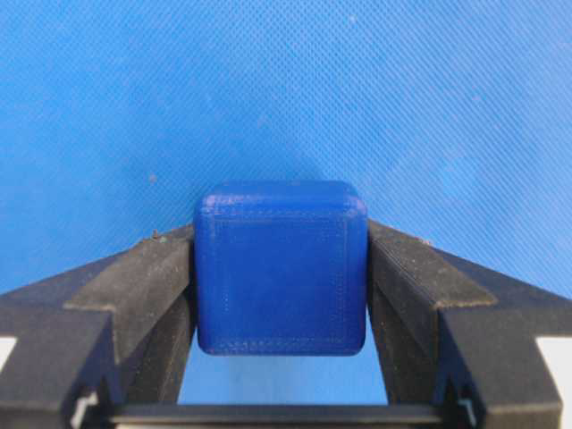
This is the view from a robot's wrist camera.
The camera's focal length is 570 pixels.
Going straight from the blue block @ (280, 265) to pixel (372, 193) covers 5.2 cm.
Along the camera's viewing axis, the blue block @ (280, 265) is 13.1 cm out.
The depth offset of pixel (314, 299) relative to pixel (512, 349) is 4.6 cm.
The camera depth at pixel (520, 253) is 17.4 cm.
The segment joining pixel (314, 299) and pixel (512, 349) has a length of 5.4 cm.
A straight line from pixel (498, 315) to pixel (304, 17) would be 10.2 cm long.
Pixel (520, 253) and pixel (123, 143) sit about 12.5 cm from each other.
Between pixel (498, 315) and pixel (372, 193), the one more in the foreground is pixel (498, 315).
